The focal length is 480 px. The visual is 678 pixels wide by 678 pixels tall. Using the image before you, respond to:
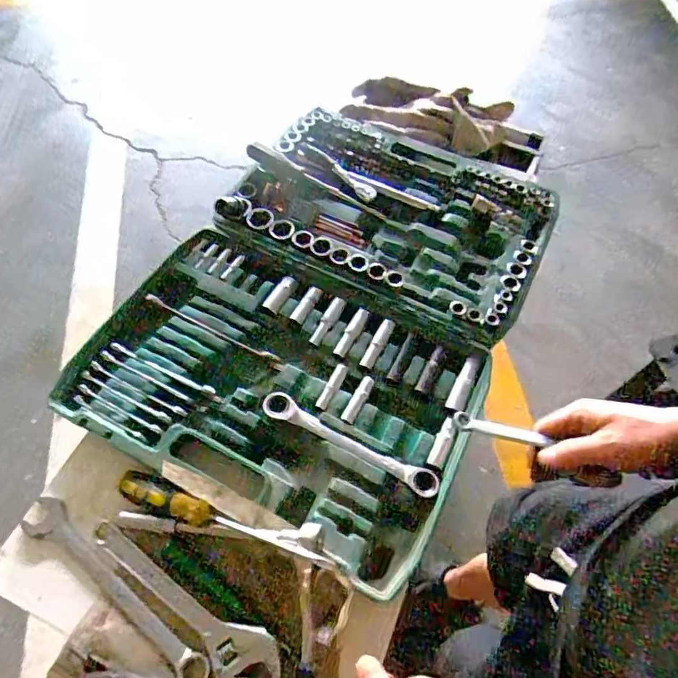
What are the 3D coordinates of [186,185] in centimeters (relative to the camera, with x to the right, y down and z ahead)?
(-53.2, -53.6, 167.5)

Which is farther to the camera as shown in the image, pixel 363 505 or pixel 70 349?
pixel 70 349

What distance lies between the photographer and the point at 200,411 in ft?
1.779

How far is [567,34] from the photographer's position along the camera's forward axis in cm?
165.2

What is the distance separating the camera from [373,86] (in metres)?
0.837

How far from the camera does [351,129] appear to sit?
0.750 meters

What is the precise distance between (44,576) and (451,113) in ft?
2.629

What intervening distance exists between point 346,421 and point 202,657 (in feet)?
0.857

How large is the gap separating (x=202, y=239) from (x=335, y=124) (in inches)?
11.25

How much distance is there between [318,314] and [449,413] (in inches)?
7.82

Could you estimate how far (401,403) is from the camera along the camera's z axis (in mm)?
563

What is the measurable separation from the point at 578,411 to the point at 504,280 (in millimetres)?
235

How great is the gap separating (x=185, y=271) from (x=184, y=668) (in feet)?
1.461

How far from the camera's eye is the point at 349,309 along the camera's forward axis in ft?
2.006

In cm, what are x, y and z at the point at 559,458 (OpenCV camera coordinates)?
(19.6, 10.7, 43.7)

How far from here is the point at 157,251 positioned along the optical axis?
5.362 feet

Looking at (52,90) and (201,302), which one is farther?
(52,90)

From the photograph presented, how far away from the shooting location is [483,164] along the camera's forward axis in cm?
71.9

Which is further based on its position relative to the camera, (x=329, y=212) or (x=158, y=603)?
(x=329, y=212)

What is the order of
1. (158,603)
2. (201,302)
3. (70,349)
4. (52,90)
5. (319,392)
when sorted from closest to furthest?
(158,603)
(319,392)
(201,302)
(70,349)
(52,90)

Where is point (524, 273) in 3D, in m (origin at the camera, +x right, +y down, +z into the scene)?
(0.238, -0.085, 0.628)

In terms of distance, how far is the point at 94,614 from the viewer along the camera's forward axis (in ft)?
1.506

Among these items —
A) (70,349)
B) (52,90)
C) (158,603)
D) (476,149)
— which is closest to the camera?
(158,603)
